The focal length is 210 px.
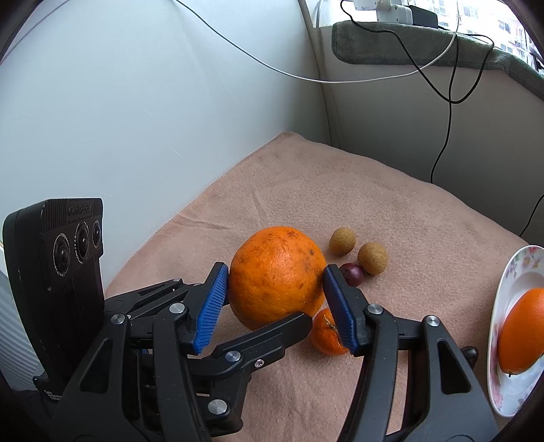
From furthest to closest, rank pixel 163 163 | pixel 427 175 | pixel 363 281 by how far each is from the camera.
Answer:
pixel 427 175, pixel 163 163, pixel 363 281

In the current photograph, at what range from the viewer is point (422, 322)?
0.064 metres

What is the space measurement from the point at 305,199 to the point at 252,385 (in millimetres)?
210

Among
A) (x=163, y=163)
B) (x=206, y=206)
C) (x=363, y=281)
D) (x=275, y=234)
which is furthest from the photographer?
(x=206, y=206)

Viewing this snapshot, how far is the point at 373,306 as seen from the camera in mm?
75

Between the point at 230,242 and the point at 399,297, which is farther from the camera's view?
the point at 230,242

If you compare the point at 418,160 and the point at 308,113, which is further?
the point at 308,113

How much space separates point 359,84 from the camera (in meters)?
0.315

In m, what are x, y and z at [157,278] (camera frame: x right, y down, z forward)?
(-0.150, 0.082, 0.232)

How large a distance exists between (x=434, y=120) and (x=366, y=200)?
213 mm

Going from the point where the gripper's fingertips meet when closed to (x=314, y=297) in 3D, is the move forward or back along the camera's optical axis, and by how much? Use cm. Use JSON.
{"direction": "back", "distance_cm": 2.0}

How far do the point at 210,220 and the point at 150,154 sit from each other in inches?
4.75

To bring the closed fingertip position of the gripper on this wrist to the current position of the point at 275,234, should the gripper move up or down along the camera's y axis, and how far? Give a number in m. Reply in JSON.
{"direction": "up", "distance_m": 0.025}

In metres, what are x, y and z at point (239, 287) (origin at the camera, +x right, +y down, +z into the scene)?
(-0.018, 0.038, 0.104)

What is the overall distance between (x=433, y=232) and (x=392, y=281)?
73 mm

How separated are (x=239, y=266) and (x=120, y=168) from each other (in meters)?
0.213

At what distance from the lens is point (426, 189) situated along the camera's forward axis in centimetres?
20.6

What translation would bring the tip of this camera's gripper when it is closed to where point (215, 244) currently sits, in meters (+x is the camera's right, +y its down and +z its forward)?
(-0.071, 0.000, 0.117)

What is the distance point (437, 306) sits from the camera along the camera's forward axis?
129 mm

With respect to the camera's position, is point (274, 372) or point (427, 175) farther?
point (427, 175)

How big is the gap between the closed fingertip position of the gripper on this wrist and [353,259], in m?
0.097

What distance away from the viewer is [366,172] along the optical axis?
25.2cm

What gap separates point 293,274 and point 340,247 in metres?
0.096

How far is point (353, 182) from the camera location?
9.74 inches

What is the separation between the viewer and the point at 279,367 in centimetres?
14.0

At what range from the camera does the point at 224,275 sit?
0.112 meters

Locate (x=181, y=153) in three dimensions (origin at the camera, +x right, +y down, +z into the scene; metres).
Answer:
(-0.126, -0.083, 0.259)
